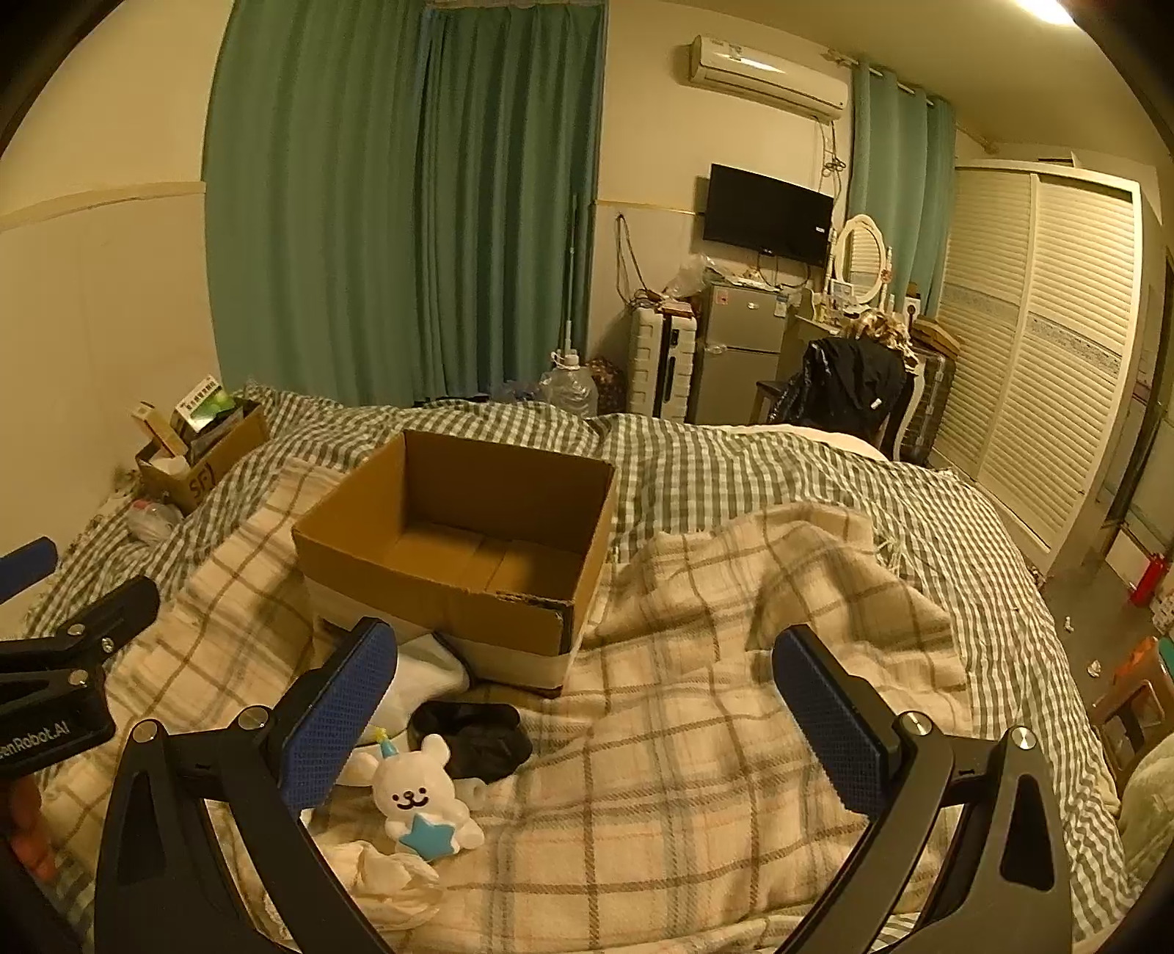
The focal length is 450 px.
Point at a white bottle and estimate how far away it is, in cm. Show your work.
Pixel: (569, 385)
Endpoints: (548, 371), (597, 392)
Size in pixels = sqrt((597 - 548)**2 + (392 - 371)**2) = 53 px
Physical size ~ 22.5 cm
Depth = focal length * physical size / size in pixels = 450 * 22.5 / 53 = 191.0 cm
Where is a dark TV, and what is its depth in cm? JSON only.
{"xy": [752, 210], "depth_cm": 189.9}
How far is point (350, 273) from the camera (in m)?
1.381
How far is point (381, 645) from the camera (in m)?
0.096
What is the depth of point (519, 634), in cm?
27.2
